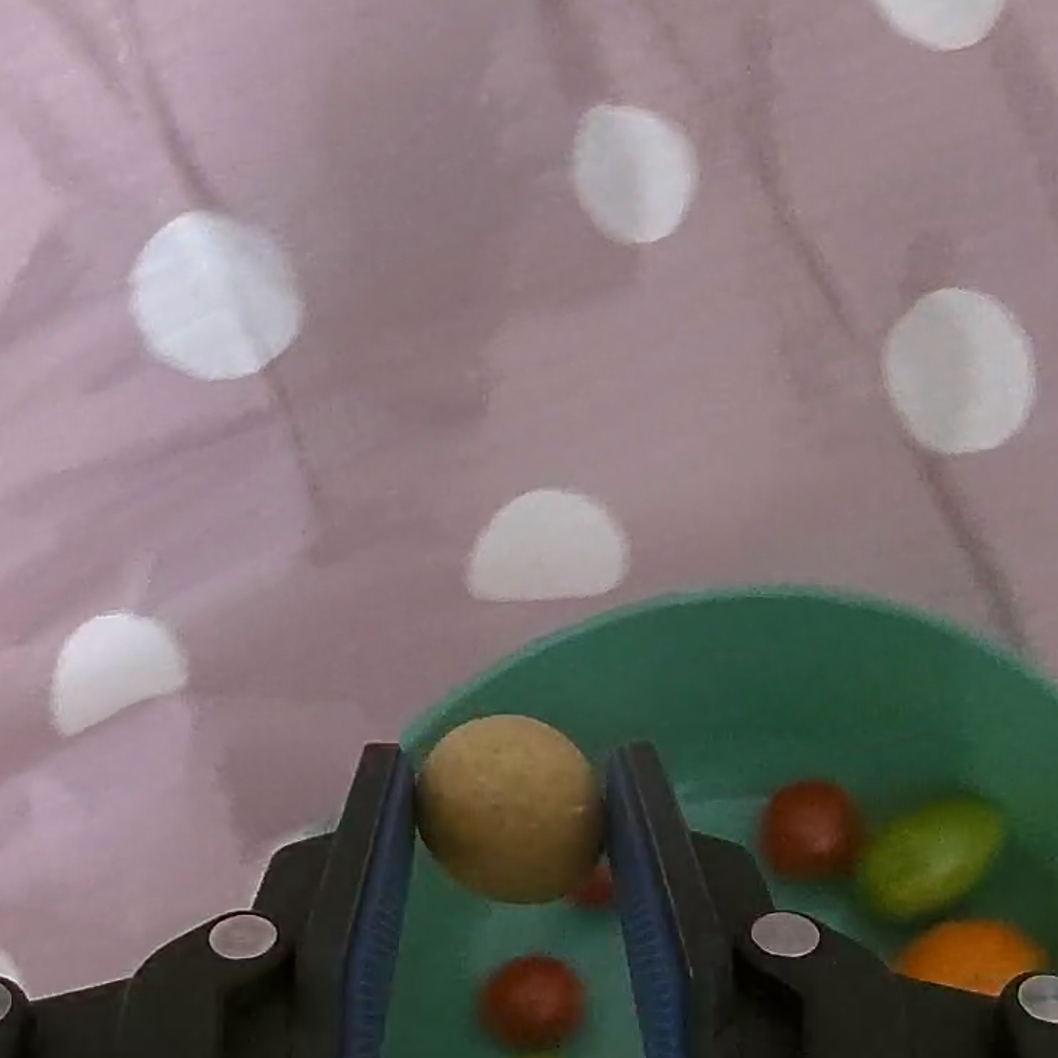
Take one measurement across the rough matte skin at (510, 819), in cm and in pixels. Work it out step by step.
Physical span ≈ 2.5 cm
Opposite edges: (510, 714), (510, 902)
Span in pixels = 902 − 714 = 188 px
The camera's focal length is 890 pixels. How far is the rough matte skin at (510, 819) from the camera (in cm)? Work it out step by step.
Distance = focal length × physical span ÷ span in pixels = 890 × 2.5 ÷ 188 = 11.8 cm
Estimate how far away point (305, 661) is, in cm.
36.4
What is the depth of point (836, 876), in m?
0.230
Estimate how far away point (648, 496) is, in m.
0.376
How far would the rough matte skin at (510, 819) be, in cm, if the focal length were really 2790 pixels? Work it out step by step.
Distance = focal length × physical span ÷ span in pixels = 2790 × 2.5 ÷ 188 = 37.1 cm
